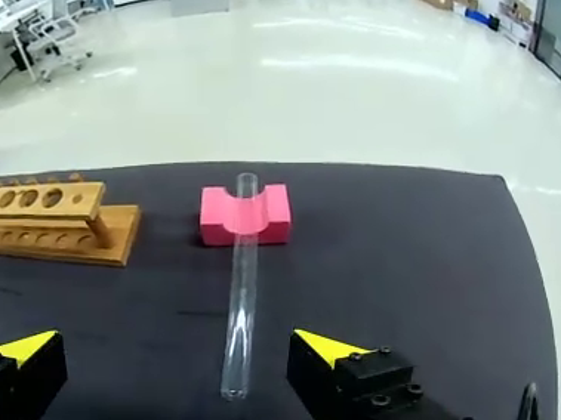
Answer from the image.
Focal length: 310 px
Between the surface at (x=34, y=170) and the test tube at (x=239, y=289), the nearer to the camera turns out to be the test tube at (x=239, y=289).
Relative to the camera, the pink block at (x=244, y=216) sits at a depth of 0.29 metres.
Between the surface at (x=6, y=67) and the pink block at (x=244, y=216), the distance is 4.22 metres.
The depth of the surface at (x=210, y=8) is 3.10 metres.
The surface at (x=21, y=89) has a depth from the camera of 2.14 metres.
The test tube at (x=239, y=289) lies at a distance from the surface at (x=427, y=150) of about 1.75 metres.
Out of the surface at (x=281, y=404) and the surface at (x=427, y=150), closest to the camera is the surface at (x=281, y=404).
